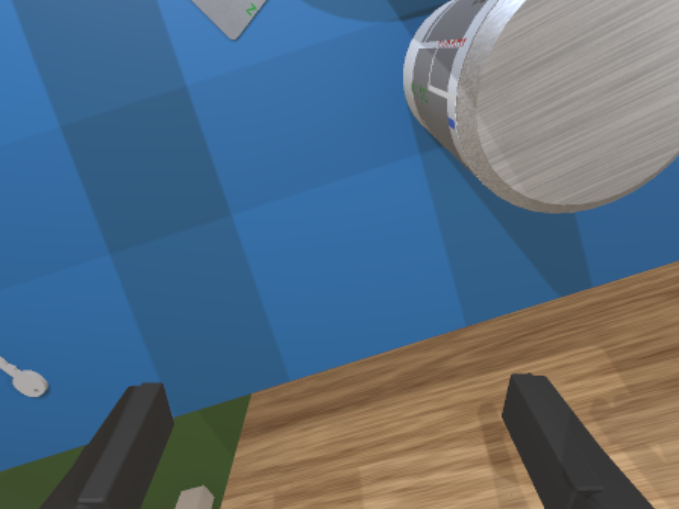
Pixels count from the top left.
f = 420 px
### How far back from the spot at pixel (487, 28) is the key at (21, 379) along the optical axis in inches? Answer in JSON.
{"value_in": 8.0}

### hey which is further back, the spot at pixel (622, 417) or the can at (569, 81)
Answer in JSON.
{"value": "spot at pixel (622, 417)"}

### what is distance of the spot at pixel (202, 153) to the camera
Give it in inches. Answer in JSON.
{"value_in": 9.2}

### Is the spot at pixel (588, 85) more distant from the camera than 2 inches? Answer in JSON.
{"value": true}

### Please report how much more distance separates the camera from the spot at pixel (300, 311) than from the spot at pixel (532, 55). Give it in inches. Answer in JSON.
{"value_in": 7.0}

### How much distance lies between the can at (569, 81) and the spot at pixel (15, 479), point to point in inches? Answer in JSON.
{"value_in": 80.9}

